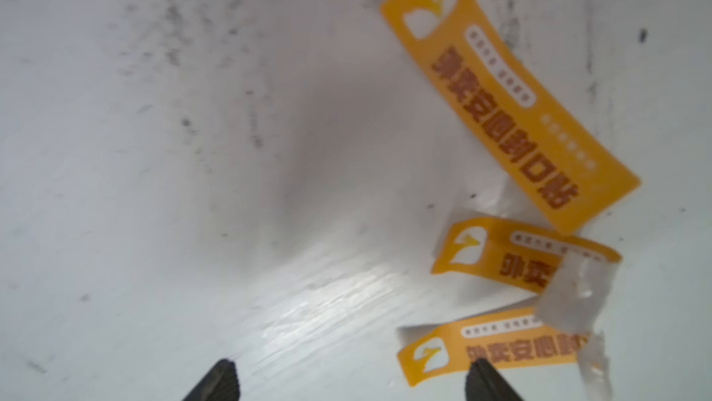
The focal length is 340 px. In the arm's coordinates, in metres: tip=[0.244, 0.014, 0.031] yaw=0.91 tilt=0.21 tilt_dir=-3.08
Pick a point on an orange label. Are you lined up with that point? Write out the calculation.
Orange label: pixel (562, 167)
Going straight down, the gripper lands at: (364, 316)
Error right in the image ~ 0.050 m
Error up in the image ~ 0.056 m
Image right, in the arm's axes = (cos(yaw), sin(yaw)) = (cos(0.91), sin(0.91)) = (0.614, 0.790)
Image up, in the arm's axes = (-sin(yaw), cos(yaw)) = (-0.790, 0.614)
Move = error right * image right + error up * image up = 0.050 * (0.614, 0.790) + 0.056 * (-0.790, 0.614) = (-0.014, 0.074) m
Target = tip + move = (0.244, 0.014) + (-0.014, 0.074) = (0.230, 0.088) m
Length of the move = sqrt((-0.014)**2 + 0.074**2) = 0.075 m
Lined up (within 0.02 m)? 0.075 >= 0.02, so no
